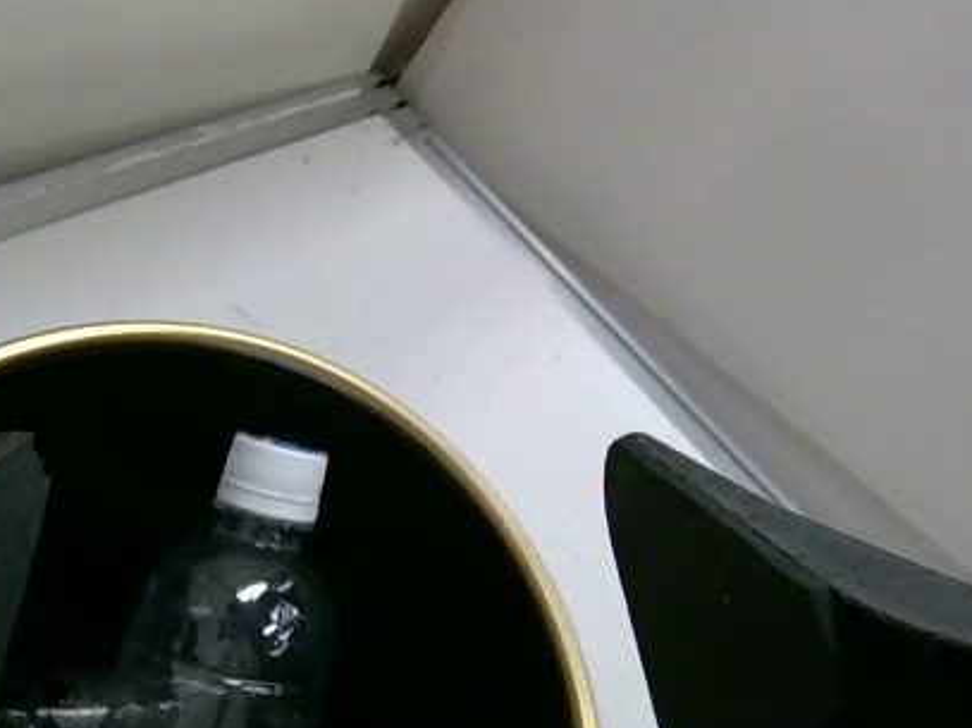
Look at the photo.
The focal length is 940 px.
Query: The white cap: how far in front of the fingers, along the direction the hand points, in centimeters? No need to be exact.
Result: 7
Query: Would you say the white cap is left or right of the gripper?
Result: left
